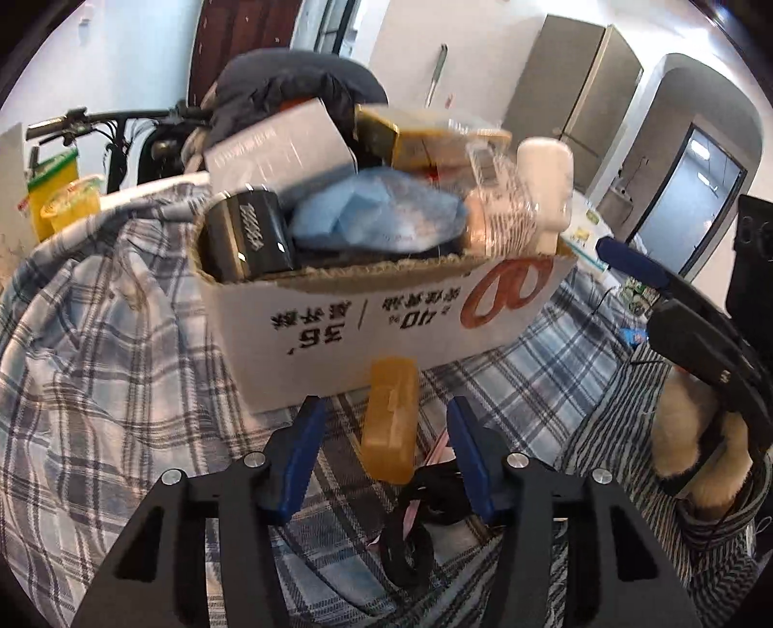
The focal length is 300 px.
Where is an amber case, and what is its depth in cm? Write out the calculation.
Location: (390, 419)
Endpoints: (364, 418), (417, 422)
Size in the image = sqrt((417 - 364)^2 + (422 - 418)^2) = 53 px
Physical size ≈ 2.4 cm
Depth = focal length * physical size / size in the image = 300 * 2.4 / 53 = 13.6 cm
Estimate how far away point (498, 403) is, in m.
0.193
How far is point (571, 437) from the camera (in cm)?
17.8
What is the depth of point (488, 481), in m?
0.066
